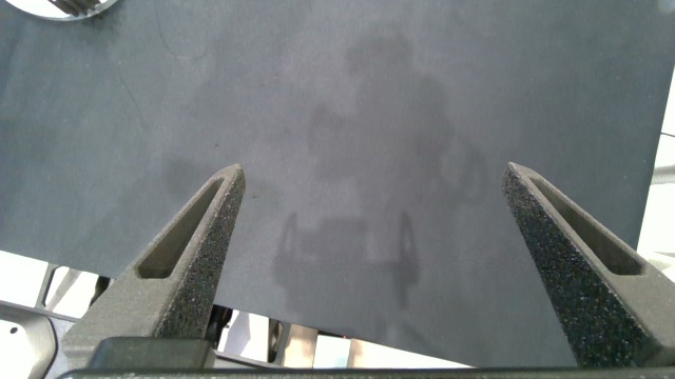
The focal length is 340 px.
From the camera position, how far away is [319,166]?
1.041 ft

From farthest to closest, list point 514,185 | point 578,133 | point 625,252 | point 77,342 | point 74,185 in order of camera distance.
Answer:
1. point 578,133
2. point 74,185
3. point 514,185
4. point 625,252
5. point 77,342

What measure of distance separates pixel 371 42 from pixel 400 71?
0.038 meters

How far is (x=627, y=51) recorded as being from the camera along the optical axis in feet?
1.095

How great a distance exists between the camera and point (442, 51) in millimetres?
327

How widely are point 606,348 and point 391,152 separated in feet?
0.839

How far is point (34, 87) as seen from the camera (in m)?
0.310

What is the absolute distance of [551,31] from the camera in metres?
0.332

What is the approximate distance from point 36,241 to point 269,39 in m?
0.279

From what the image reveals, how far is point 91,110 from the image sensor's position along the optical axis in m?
0.311

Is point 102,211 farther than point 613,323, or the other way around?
point 102,211

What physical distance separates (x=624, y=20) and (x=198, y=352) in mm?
454

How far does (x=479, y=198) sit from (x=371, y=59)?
0.544ft

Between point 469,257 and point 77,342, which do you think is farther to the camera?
point 469,257

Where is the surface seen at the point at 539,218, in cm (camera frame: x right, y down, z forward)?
(5.8, 0.8, 10.0)

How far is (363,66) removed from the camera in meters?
0.323

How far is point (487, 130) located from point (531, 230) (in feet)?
0.796

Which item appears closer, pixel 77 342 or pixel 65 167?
pixel 77 342

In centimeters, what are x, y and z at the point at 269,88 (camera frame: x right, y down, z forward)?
(-6.8, -9.4, 31.8)

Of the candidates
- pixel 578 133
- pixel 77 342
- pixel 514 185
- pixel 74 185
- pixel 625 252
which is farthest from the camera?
pixel 578 133

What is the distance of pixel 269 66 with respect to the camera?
0.319 metres

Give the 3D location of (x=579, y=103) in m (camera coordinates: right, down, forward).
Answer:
(0.230, -0.084, 0.329)

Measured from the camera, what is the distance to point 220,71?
317mm
